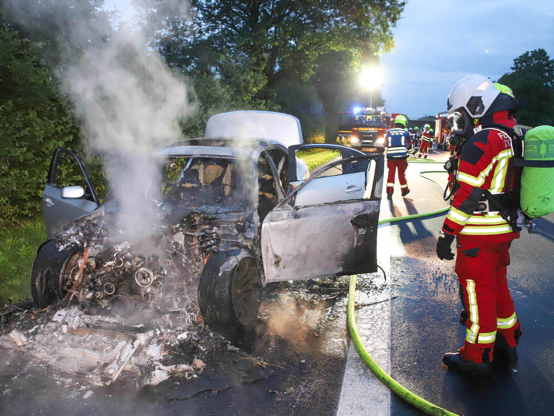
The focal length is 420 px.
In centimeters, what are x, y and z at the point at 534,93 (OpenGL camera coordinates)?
(3973, 1755, -6413)

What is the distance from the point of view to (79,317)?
3.52 metres

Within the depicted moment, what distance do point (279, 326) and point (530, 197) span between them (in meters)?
2.33

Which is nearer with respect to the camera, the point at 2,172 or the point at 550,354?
the point at 550,354

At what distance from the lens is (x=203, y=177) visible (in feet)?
16.8

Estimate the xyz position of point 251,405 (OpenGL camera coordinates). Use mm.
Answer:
(-169, -1301, -2744)

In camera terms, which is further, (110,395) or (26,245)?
(26,245)

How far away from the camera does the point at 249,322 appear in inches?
146

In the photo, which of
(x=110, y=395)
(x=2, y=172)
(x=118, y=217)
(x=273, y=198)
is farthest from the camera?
(x=2, y=172)

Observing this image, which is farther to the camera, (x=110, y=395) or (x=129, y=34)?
(x=129, y=34)

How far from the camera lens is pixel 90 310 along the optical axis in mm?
3609

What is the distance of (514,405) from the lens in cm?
280

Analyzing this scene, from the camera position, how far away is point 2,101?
21.3 ft

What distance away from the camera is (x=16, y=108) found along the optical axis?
6.66 metres

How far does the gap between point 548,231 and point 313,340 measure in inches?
241

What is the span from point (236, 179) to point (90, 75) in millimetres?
4333

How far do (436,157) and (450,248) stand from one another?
2544cm

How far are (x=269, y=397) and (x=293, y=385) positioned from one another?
8.4 inches

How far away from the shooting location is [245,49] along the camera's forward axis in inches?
913

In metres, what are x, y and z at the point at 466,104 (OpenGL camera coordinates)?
(1.53, 0.83, -3.36)

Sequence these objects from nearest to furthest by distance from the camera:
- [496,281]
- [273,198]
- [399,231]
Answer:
[496,281] → [273,198] → [399,231]

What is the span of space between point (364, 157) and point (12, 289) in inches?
160

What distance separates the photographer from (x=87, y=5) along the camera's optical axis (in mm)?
6941
